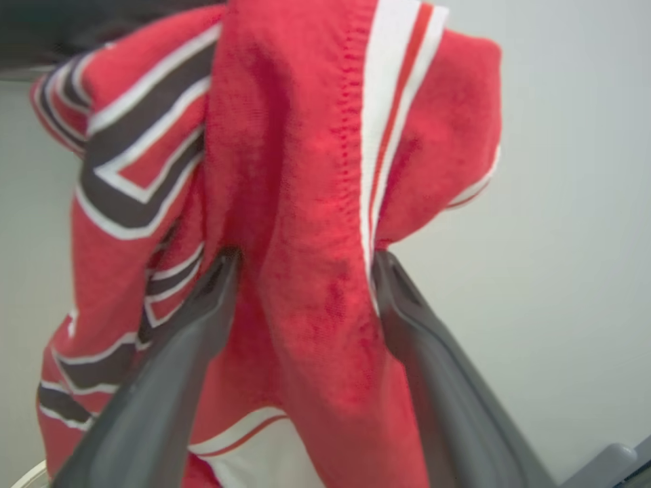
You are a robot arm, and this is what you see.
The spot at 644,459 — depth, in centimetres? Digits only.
52.8

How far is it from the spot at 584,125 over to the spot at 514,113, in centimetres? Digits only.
9.3

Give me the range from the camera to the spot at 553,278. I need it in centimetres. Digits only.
53.7

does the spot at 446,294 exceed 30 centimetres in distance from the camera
Yes.

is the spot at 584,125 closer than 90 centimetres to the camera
Yes.

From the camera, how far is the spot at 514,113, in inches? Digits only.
20.1

